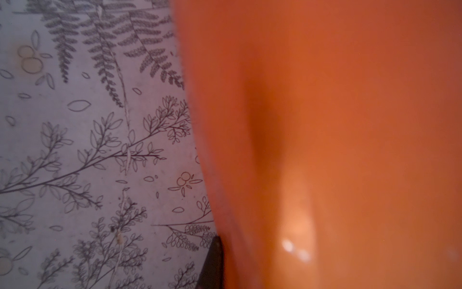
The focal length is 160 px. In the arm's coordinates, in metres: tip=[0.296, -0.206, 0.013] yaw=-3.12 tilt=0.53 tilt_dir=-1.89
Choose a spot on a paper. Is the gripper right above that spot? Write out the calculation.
Paper: pixel (98, 149)
Spot straight below the gripper: (220, 239)
Error right in the image ≈ -0.067 m
Error up in the image ≈ 0.051 m
Image right, in the arm's axes = (cos(yaw), sin(yaw)) = (cos(-3.12), sin(-3.12)) = (-1.000, -0.022)
Image up, in the arm's axes = (-sin(yaw), cos(yaw)) = (0.022, -1.000)
Move = error right * image right + error up * image up = -0.067 * (-1.000, -0.022) + 0.051 * (0.022, -1.000) = (0.068, -0.050) m
Target = tip + move = (0.296, -0.206) + (0.068, -0.050) = (0.364, -0.256) m
Distance to move = sqrt(0.068^2 + (-0.050)^2) = 0.084 m
Lined up (within 0.02 m)? 0.084 >= 0.02, so no
